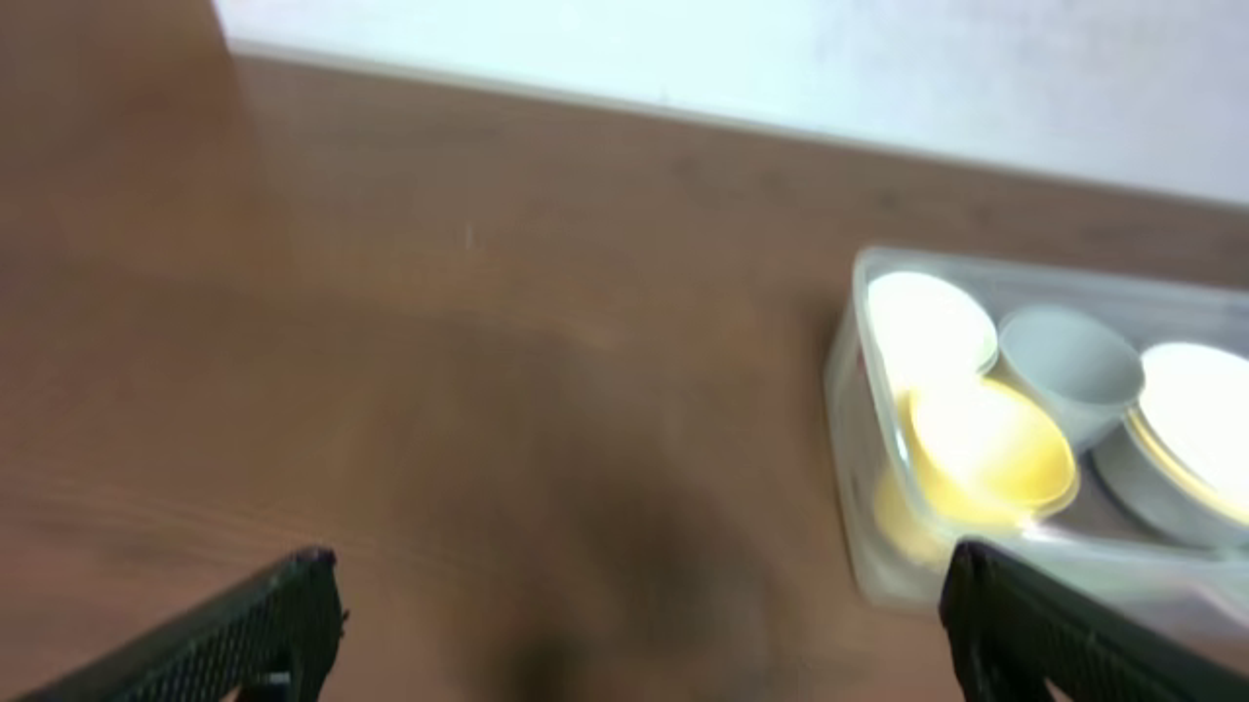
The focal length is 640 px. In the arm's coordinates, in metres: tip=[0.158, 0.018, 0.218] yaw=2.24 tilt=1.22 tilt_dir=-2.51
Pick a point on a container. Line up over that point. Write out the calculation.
Container: at (1168, 582)
Going straight down, the gripper lands: below the picture
Error right in the picture ≈ 0.257 m
Error up in the picture ≈ 0.077 m
Picture right, in the arm's axes = (cos(yaw), sin(yaw)) = (cos(2.24), sin(2.24)) = (-0.620, 0.784)
Picture up, in the arm's axes = (-sin(yaw), cos(yaw)) = (-0.784, -0.620)
Move = error right * picture right + error up * picture up = 0.257 * (-0.620, 0.784) + 0.077 * (-0.784, -0.620) = (-0.220, 0.154) m
Goal = tip + move = (0.158, 0.018) + (-0.220, 0.154) = (-0.062, 0.172) m
Distance to move = sqrt((-0.220)^2 + 0.154^2) = 0.269 m
Lined up before the move (within 0.02 m)? 0.269 >= 0.02, so no
